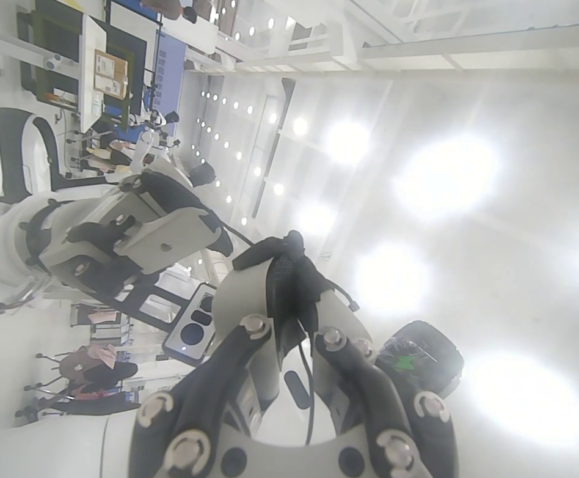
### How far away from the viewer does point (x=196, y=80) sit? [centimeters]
698.1

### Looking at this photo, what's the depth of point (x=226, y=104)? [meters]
6.923

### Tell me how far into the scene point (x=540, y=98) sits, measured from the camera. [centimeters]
206.6

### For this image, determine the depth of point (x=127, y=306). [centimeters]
21.5

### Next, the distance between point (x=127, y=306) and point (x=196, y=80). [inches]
313.7

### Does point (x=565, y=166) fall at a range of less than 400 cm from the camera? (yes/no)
yes

